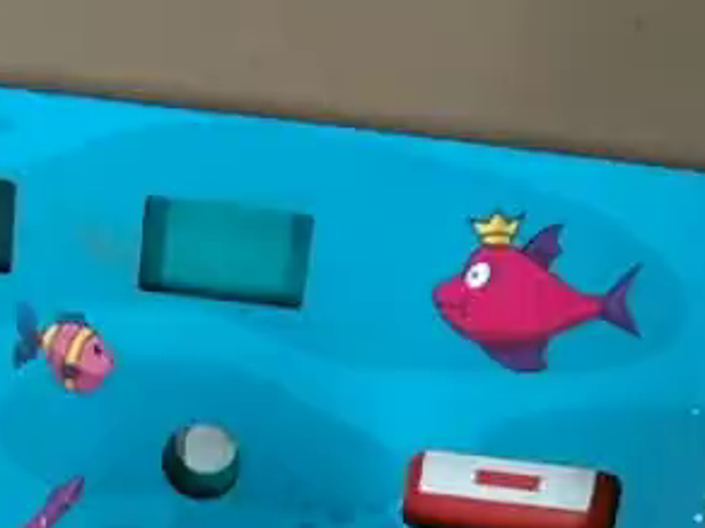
Less than 65 mm between the lens and the point at (686, 406)? Return a boolean.
false
Is it more than 100 mm from the camera to the point at (662, 75)? Return a boolean.
true
Compute the depth of the point at (187, 126) in camera coordinates.
roughly 139 mm
Give the depth of the point at (35, 437) relative to the camera.
roughly 141 mm
How far is the point at (216, 280) from me, looking through this camera?
roughly 143 mm
How far does the point at (187, 126) sit from the point at (662, 75)?
roughly 70 mm
